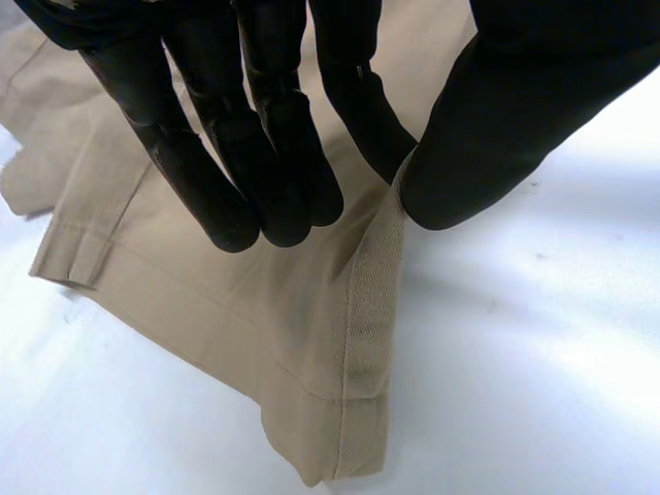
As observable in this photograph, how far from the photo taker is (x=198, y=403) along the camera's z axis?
0.748 feet

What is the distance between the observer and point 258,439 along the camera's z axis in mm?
214

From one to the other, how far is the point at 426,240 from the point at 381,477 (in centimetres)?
11.8

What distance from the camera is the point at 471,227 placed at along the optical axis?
21.0 centimetres

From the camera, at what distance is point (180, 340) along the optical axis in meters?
0.241

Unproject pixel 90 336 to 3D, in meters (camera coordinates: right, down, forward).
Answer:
(-0.156, 0.055, 0.260)

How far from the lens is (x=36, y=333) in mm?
272

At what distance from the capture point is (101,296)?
26.8cm

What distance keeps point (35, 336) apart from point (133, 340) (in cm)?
7.9

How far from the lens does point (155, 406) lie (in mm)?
232

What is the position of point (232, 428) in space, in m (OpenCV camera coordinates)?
(-0.054, 0.097, 0.219)

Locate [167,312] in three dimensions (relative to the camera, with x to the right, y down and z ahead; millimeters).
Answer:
(-101, 38, 249)

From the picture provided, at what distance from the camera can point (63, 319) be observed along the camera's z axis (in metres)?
0.271

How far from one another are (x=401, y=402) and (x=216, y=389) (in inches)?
4.14

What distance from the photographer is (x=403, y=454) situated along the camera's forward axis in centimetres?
18.9
